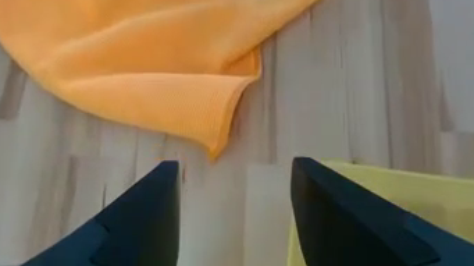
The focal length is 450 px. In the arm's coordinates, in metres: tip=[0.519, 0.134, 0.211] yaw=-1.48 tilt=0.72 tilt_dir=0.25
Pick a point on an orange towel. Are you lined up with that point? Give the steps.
Orange towel: pixel (134, 42)
Spot straight below the gripper: (251, 237)
Gap right in the picture ≈ -0.080 m
Gap up in the picture ≈ 0.140 m
Picture right, in the arm's axes = (cos(yaw), sin(yaw)) = (cos(-1.48), sin(-1.48)) = (0.091, -0.996)
Picture up, in the arm's axes = (-sin(yaw), cos(yaw)) = (0.996, 0.091)
Move = gap right × picture right + gap up × picture up = -0.080 × (0.091, -0.996) + 0.140 × (0.996, 0.091) = (0.132, 0.092) m
Goal = tip + move = (0.519, 0.134) + (0.132, 0.092) = (0.651, 0.226) m
Distance to move = √(0.132² + 0.092²) = 0.161 m
Lined up (within 0.02 m)? 0.161 ≥ 0.02, so no
